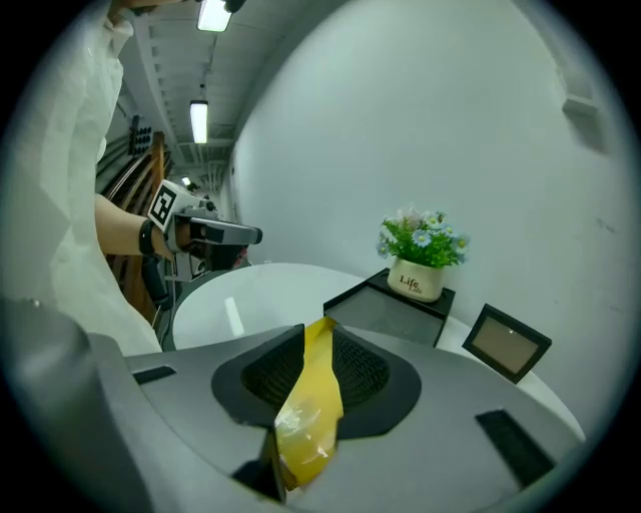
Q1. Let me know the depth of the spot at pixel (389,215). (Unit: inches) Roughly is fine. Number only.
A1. 17

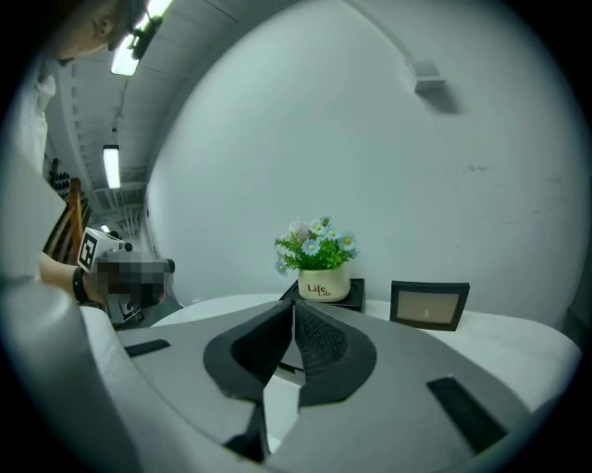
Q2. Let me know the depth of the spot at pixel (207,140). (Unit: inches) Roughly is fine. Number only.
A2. 23

